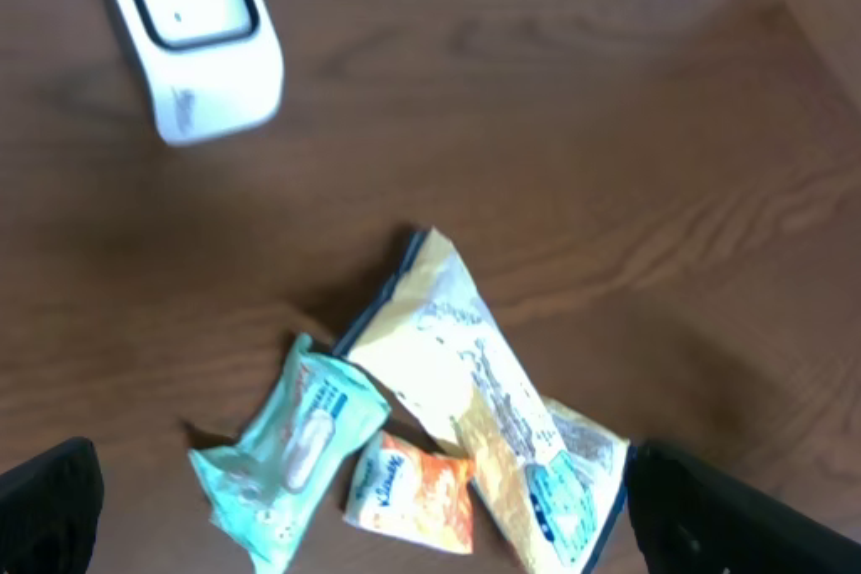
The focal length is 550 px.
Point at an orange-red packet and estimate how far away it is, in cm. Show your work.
Location: (410, 502)
Endpoints: (354, 475), (470, 507)
Span in pixels = sqrt((470 - 354)**2 + (507 - 475)**2) = 120 px
True span ~ 6.8 cm
Distance from the camera = focal length * true span / span in pixels = 550 * 6.8 / 120 = 31.2 cm
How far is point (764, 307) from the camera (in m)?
0.488
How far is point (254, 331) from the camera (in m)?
0.337
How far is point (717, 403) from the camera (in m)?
0.433
